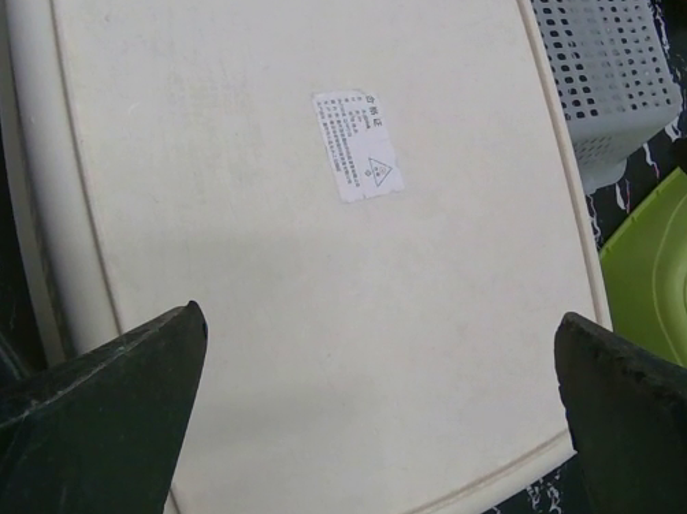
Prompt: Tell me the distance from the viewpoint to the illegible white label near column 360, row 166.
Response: 249 millimetres

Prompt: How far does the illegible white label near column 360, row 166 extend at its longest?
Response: 47 millimetres

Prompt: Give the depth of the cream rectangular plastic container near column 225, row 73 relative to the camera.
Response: 228 millimetres

